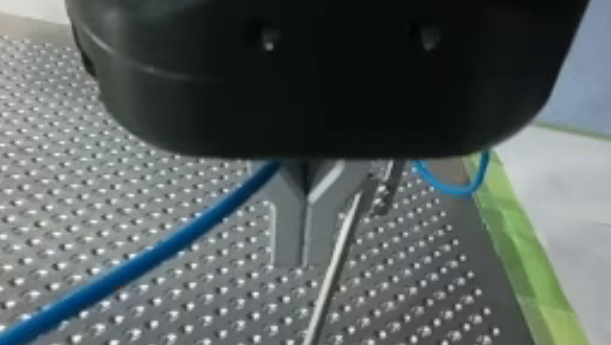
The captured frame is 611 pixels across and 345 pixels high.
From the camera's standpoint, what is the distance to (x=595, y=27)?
1.03 meters

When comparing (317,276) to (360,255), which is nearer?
(317,276)

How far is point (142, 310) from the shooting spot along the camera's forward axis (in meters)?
0.41

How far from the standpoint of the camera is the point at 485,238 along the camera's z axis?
0.58 m

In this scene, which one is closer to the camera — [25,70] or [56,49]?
[25,70]

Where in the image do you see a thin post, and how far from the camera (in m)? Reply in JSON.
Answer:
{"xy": [327, 291], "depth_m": 0.384}

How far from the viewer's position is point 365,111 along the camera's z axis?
8.6cm

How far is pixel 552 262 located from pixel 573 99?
40.8cm

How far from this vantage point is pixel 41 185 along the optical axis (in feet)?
1.64

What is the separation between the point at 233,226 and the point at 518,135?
1.359ft

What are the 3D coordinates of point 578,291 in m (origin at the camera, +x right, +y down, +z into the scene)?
(0.202, 0.089, 0.556)

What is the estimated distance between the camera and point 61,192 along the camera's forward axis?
49.4 cm

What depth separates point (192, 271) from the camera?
1.490 ft

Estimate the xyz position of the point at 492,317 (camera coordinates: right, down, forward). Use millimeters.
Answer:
(124, 97, 491)

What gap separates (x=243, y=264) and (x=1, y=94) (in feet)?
0.91

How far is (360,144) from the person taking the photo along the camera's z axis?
0.09m

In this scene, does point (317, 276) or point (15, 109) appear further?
point (15, 109)

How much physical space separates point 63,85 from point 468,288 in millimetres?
388
